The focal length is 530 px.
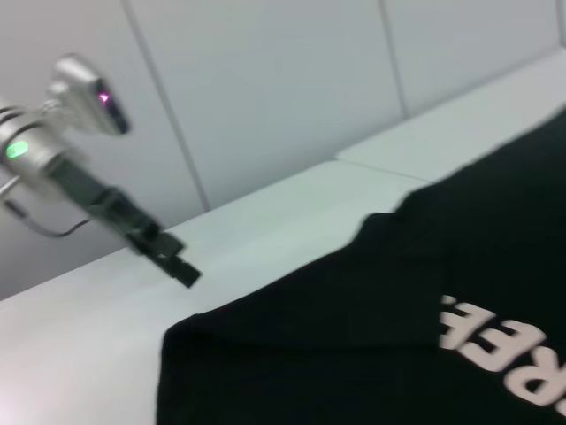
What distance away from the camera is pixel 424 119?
0.945m

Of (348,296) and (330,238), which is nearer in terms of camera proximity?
(348,296)

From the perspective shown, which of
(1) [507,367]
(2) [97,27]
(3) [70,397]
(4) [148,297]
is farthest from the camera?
(2) [97,27]

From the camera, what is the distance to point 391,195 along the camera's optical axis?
2.213 feet

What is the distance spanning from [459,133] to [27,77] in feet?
2.023

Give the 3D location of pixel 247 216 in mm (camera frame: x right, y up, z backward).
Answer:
(-58, -4, -748)

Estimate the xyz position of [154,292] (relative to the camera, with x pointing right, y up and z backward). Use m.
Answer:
(-0.151, -0.089, -0.606)

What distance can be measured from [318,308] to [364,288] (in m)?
0.047

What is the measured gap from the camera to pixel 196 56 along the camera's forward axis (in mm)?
799

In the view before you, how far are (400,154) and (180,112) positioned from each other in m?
0.336

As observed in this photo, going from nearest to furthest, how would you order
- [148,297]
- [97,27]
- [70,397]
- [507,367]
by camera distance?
1. [507,367]
2. [70,397]
3. [148,297]
4. [97,27]

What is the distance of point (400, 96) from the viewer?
961mm

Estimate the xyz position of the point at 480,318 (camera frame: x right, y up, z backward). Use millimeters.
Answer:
(145, -79, -407)

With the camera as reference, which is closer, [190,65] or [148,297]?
[148,297]

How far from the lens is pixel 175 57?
0.788 metres

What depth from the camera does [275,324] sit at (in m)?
0.467

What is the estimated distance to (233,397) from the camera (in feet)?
1.295

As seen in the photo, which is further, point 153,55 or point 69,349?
point 153,55

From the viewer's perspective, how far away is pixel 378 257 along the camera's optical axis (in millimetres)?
528

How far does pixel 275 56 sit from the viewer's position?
2.777ft

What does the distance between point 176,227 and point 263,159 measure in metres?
0.191

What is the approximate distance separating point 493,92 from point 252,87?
1.449 ft

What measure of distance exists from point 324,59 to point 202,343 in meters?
0.568
